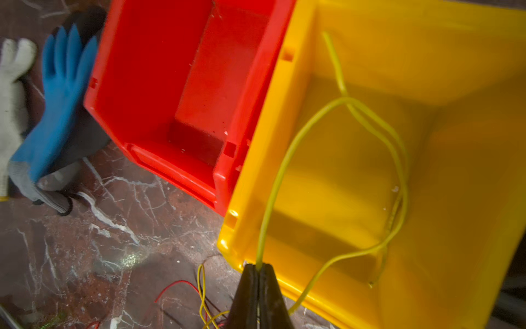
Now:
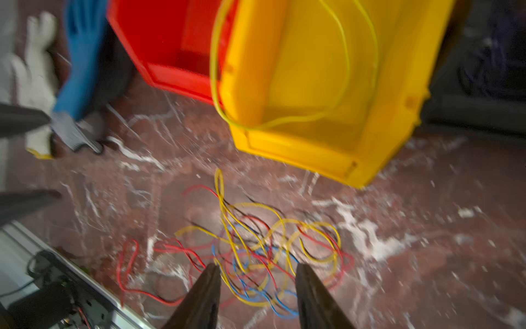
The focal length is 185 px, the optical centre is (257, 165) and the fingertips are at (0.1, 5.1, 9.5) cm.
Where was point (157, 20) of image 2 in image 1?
[148, 96]
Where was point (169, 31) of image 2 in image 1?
[162, 103]
